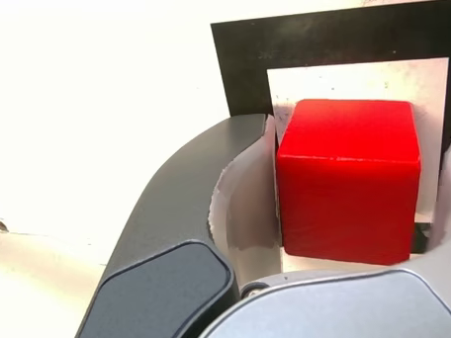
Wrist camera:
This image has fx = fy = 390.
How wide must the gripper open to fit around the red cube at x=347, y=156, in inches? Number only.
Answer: 1.5
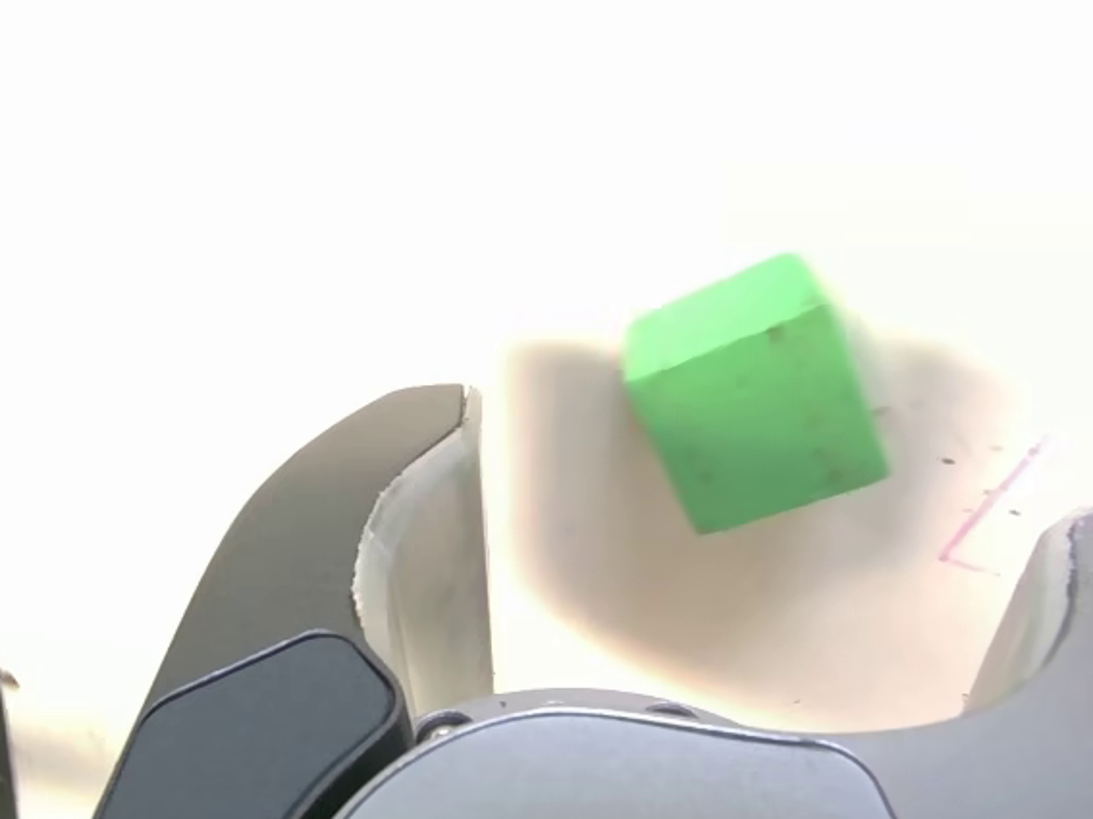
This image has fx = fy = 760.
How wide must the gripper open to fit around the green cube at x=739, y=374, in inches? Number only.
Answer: 1.6
